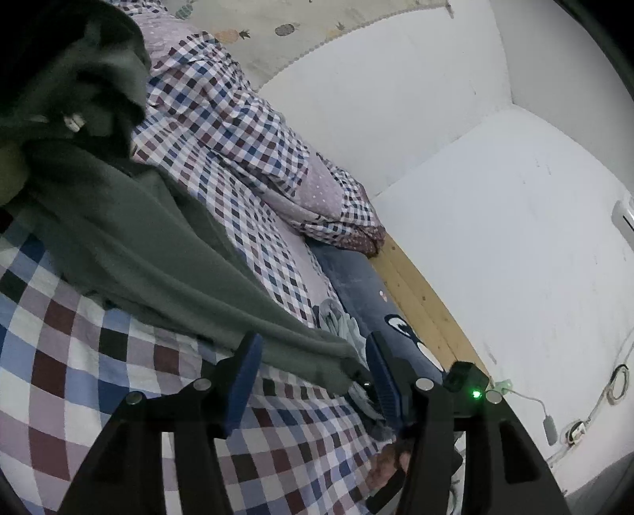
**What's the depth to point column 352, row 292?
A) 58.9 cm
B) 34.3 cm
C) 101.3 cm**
C

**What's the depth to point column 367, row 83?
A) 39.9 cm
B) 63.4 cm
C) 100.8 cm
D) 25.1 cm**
C

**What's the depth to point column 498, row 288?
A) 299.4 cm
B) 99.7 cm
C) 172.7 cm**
B

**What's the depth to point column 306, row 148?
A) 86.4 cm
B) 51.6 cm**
A

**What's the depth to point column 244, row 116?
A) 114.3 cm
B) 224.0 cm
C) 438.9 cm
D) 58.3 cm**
D

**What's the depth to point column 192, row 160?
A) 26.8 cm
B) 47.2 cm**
B

